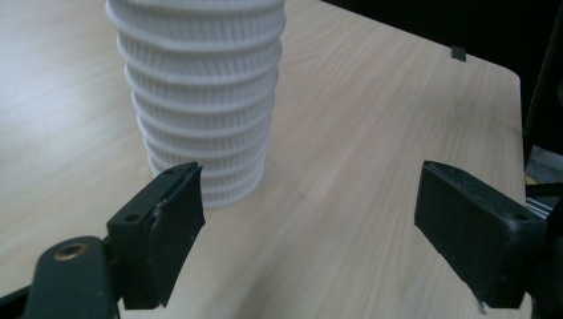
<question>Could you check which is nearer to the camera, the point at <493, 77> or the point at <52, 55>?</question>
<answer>The point at <52, 55>, it seems.</answer>
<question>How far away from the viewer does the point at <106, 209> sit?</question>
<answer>Roughly 17.4 centimetres.</answer>
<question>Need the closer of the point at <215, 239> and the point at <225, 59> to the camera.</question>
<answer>the point at <225, 59></answer>
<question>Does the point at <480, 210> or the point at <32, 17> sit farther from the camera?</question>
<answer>The more distant is the point at <32, 17>.</answer>
